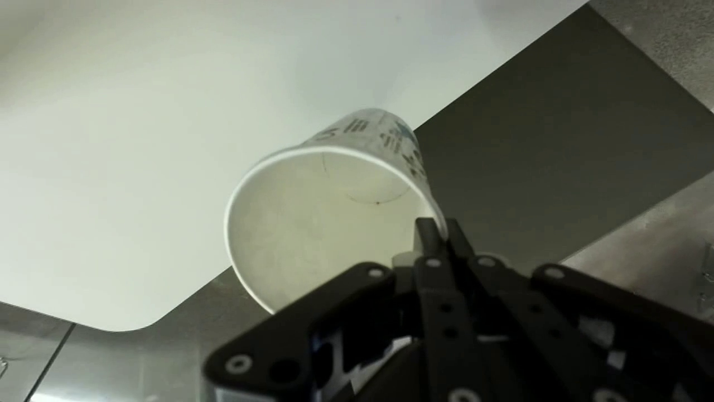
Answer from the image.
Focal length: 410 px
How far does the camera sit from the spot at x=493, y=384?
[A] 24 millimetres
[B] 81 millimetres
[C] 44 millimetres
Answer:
B
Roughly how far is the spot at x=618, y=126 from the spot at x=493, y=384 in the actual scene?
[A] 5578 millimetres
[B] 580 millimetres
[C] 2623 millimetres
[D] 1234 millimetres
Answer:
B
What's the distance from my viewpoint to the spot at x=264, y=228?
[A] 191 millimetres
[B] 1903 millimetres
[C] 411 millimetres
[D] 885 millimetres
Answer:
A
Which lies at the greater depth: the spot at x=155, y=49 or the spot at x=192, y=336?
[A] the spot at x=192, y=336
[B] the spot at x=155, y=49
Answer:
A
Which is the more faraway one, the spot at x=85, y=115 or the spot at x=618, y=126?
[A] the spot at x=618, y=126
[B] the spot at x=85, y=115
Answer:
A
